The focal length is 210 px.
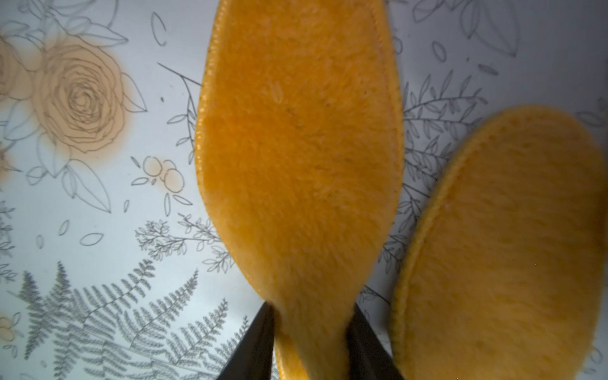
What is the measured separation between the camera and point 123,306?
4.06 inches

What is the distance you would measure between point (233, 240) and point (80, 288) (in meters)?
0.084

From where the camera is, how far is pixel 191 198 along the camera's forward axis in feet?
0.301

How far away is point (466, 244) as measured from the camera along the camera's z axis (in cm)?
8.1

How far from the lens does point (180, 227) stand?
9.4cm

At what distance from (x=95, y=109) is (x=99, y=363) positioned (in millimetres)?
118

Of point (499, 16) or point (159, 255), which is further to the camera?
point (159, 255)

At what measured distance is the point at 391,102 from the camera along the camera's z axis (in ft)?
0.259

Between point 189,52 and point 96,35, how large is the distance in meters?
0.038

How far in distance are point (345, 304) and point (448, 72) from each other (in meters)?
0.091

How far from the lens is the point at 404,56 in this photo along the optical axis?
0.078 metres

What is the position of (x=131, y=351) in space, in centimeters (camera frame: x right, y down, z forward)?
(-8.9, 7.5, 10.7)

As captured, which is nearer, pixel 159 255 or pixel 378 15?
pixel 378 15

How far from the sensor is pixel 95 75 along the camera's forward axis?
3.38 inches

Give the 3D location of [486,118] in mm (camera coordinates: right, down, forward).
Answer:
(68, -26, 80)

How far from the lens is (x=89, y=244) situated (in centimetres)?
9.8
